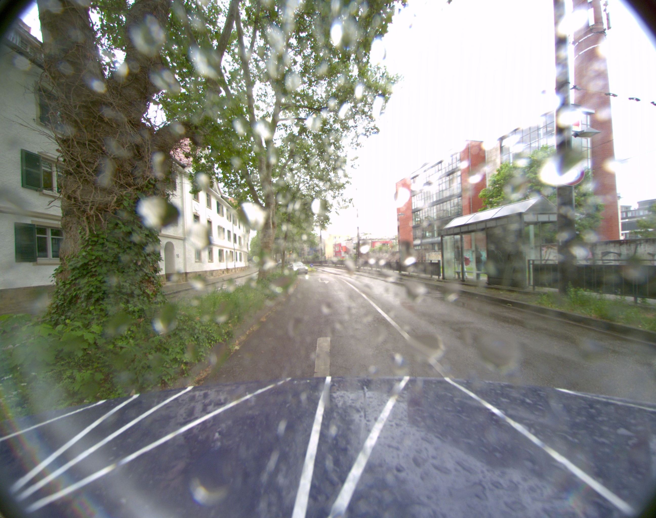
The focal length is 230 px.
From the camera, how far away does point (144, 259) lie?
11.0 feet

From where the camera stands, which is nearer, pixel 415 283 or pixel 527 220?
pixel 527 220

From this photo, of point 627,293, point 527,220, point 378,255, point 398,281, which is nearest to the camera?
point 627,293

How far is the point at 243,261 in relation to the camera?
4329cm

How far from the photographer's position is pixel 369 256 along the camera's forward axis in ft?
168

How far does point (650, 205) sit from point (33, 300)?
6206 centimetres

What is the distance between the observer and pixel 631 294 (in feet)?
17.3

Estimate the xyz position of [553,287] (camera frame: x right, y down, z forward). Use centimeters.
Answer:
(654, 75, 672)

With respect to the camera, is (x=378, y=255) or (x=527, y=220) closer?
(x=527, y=220)

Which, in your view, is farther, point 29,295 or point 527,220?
point 29,295

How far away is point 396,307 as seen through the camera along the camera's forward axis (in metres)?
7.63

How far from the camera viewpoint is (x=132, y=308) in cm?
315

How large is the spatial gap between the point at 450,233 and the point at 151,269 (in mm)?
11461

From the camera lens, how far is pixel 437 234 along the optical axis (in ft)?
131

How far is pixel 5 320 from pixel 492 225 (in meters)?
17.5

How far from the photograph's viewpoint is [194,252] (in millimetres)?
21463

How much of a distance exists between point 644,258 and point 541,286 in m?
9.51

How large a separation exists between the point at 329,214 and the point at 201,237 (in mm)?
13030

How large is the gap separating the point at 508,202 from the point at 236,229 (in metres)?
37.0

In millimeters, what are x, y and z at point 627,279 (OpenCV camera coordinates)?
(6893, 409, 5332)

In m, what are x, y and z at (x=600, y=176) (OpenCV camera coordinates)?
(33.37, -10.41, 28.32)

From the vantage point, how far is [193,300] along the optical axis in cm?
726

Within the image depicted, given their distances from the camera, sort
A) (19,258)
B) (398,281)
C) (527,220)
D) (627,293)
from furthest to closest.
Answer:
1. (398,281)
2. (19,258)
3. (527,220)
4. (627,293)
